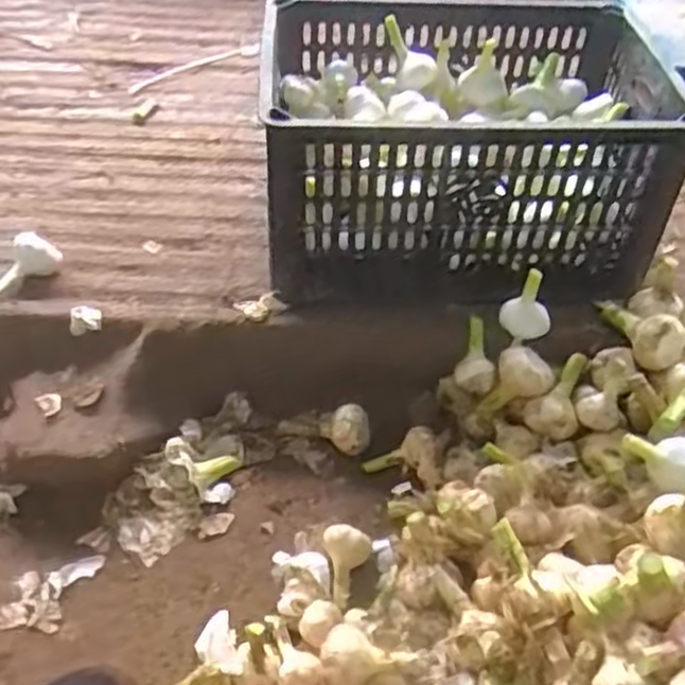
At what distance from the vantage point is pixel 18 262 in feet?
2.942

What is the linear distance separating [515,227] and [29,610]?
635mm

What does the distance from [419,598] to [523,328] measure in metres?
0.312

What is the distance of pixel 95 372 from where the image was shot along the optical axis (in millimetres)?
844

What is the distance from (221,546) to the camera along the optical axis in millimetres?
794

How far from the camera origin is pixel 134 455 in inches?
32.66

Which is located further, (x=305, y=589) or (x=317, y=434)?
(x=317, y=434)

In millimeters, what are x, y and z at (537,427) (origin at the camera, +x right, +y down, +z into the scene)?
(208, 92, 818)

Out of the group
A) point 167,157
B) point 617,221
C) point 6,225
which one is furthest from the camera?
point 167,157

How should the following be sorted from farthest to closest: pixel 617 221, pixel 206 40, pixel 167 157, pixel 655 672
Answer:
pixel 206 40 → pixel 167 157 → pixel 617 221 → pixel 655 672

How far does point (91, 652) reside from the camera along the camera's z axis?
0.717m

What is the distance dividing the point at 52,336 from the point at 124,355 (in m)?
0.094

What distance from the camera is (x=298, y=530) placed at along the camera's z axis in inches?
31.72

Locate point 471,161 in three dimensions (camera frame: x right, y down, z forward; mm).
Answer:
(129, -181, 770)

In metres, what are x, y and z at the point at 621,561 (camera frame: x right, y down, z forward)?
(0.248, 0.194, 0.674)

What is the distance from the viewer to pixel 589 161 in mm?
777

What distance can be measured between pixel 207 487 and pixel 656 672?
470mm

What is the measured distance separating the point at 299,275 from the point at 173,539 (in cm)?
31.9

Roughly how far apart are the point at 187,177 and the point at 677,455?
720 mm

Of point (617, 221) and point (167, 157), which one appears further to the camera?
point (167, 157)

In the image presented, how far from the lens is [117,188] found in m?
1.045

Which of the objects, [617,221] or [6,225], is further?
[6,225]

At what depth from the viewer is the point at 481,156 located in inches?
30.17
